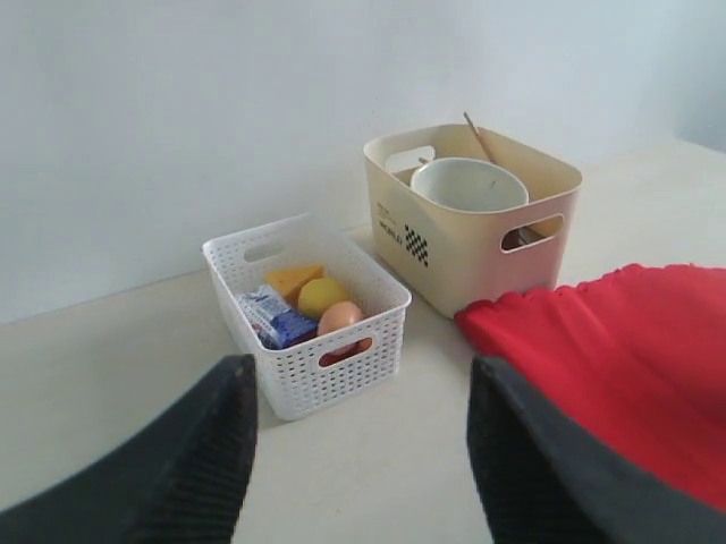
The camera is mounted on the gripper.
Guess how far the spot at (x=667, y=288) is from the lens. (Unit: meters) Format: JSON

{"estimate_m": 0.64}

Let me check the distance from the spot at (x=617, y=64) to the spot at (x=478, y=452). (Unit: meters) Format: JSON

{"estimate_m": 0.92}

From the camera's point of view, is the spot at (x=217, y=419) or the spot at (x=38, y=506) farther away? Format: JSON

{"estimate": "spot at (x=217, y=419)"}

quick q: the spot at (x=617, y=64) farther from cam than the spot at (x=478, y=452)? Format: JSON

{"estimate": true}

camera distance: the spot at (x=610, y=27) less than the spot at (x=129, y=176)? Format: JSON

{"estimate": false}

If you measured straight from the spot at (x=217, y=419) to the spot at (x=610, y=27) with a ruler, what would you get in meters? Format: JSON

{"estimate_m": 0.92}

